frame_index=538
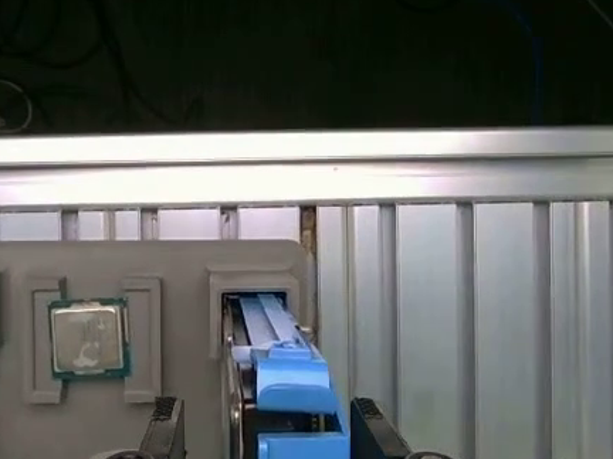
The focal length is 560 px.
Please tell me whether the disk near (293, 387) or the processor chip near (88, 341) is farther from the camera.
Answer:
processor chip
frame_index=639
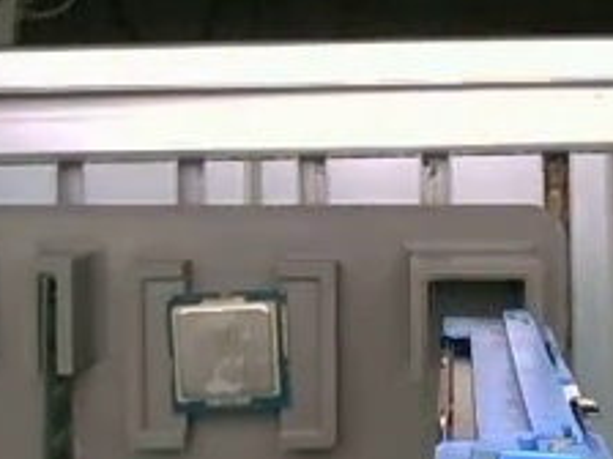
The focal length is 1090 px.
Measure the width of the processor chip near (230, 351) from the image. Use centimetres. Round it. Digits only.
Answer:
4
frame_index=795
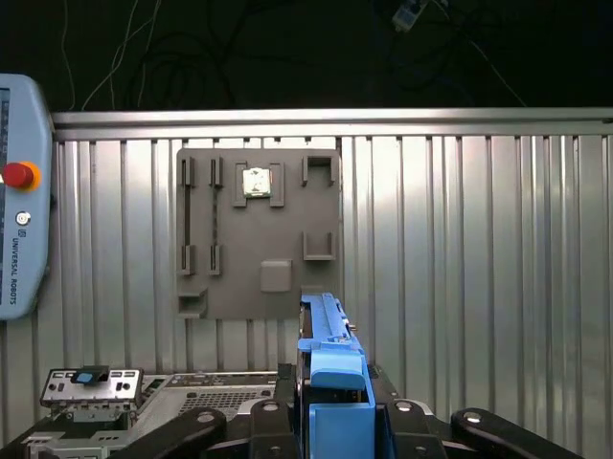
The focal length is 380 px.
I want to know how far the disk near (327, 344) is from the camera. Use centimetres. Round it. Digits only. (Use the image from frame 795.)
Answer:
14
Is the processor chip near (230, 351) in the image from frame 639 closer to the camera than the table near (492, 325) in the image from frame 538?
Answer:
No
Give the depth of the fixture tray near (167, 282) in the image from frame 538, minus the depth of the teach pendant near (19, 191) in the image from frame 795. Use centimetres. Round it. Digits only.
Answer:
-17
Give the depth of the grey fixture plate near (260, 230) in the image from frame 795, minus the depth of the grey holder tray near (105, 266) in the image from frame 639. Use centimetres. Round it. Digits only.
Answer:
14
